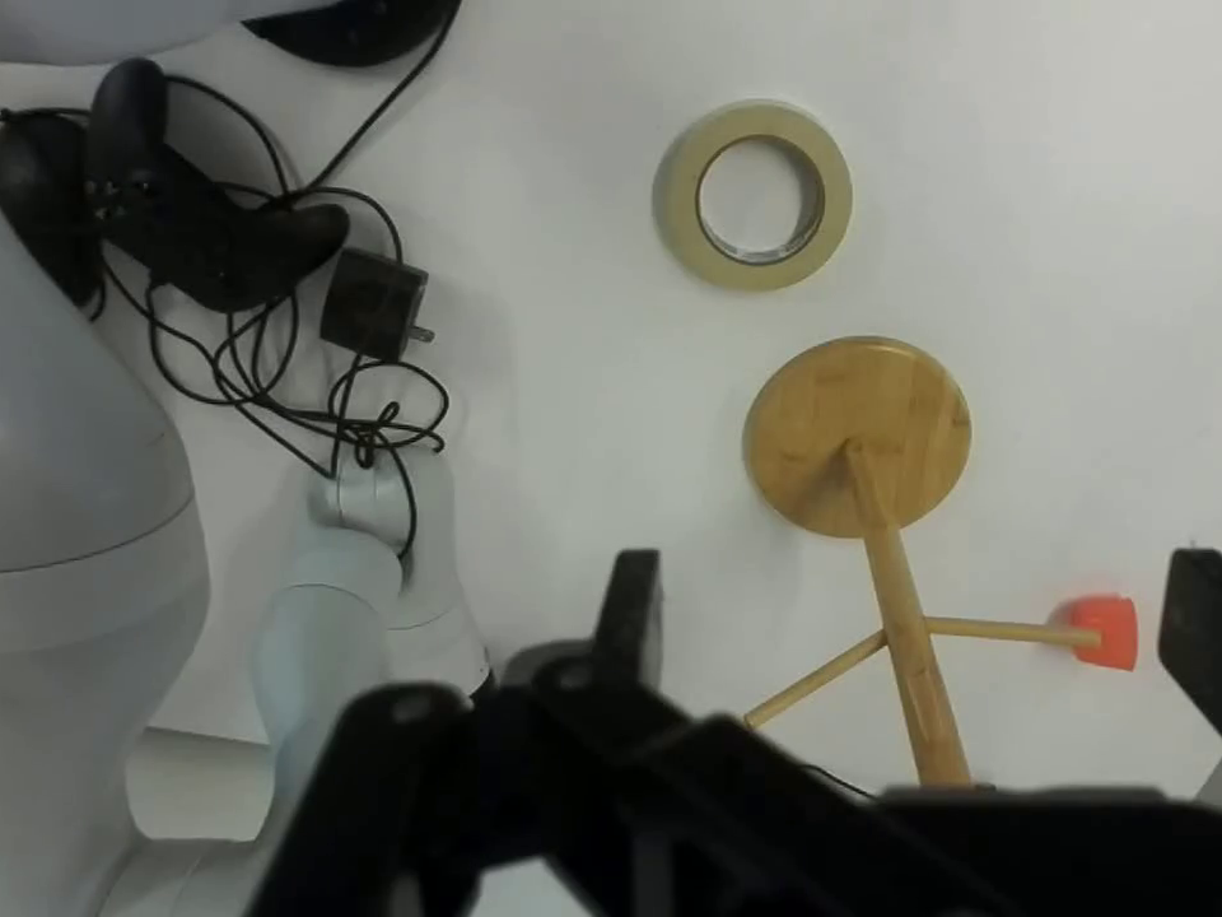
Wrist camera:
Can the hand, opened 200mm, get around the tape at pixel (772,122)?

yes

Quick one: depth of the tape at pixel (772,122)?

571mm

depth from camera for the black plug at pixel (376,291)

593mm

